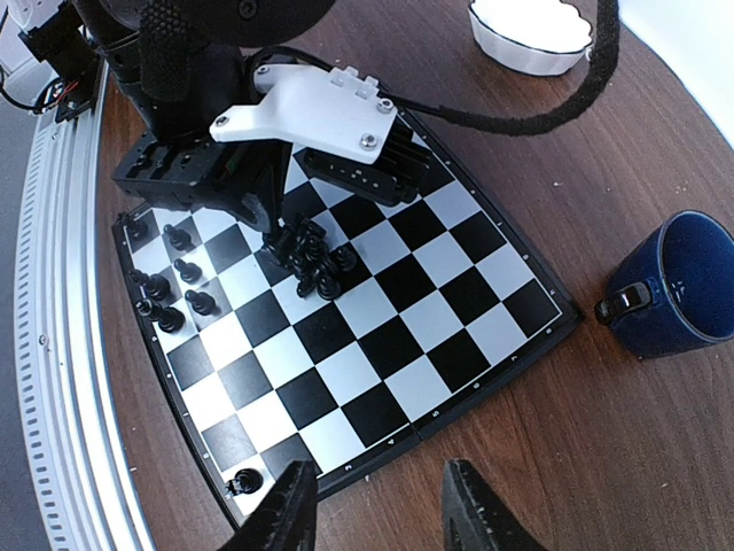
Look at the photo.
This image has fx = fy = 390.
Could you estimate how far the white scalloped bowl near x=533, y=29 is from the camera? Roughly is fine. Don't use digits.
thirty-seven centimetres
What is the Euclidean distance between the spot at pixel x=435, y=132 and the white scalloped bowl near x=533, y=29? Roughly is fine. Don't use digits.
twenty-one centimetres
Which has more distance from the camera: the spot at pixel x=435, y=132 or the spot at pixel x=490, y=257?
the spot at pixel x=435, y=132
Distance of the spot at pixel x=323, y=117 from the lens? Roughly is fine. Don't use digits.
fifteen centimetres
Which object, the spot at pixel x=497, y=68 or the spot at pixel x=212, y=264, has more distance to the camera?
the spot at pixel x=497, y=68
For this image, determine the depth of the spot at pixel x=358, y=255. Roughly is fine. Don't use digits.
twenty-seven centimetres
